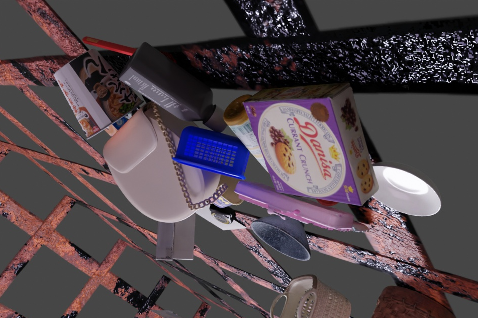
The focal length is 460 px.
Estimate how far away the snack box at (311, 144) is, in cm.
58.3
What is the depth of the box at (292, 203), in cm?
78.2
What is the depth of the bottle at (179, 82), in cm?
69.9
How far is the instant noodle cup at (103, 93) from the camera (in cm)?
81.8
